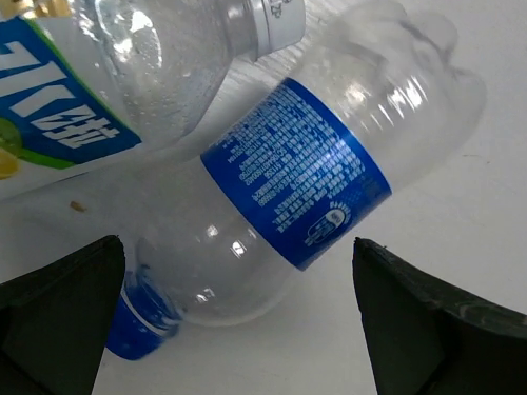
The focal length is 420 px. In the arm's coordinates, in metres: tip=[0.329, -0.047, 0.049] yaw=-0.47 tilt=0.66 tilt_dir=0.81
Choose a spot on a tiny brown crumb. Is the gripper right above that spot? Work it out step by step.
Tiny brown crumb: at (78, 205)
Going straight down, the gripper lands at: (221, 217)
Gap right in the image ≈ -0.060 m
Gap up in the image ≈ 0.009 m
Image right, in the arm's axes = (cos(yaw), sin(yaw)) = (cos(-0.47), sin(-0.47)) = (0.892, -0.453)
Image up, in the arm's axes = (-sin(yaw), cos(yaw)) = (0.453, 0.892)
Move = gap right · image right + gap up · image up = -0.060 · (0.892, -0.453) + 0.009 · (0.453, 0.892) = (-0.049, 0.035) m
Target = tip + move = (0.329, -0.047) + (-0.049, 0.035) = (0.280, -0.012) m
Distance to move = √((-0.049)² + 0.035²) = 0.060 m
Lined up (within 0.02 m)? 0.060 ≥ 0.02, so no
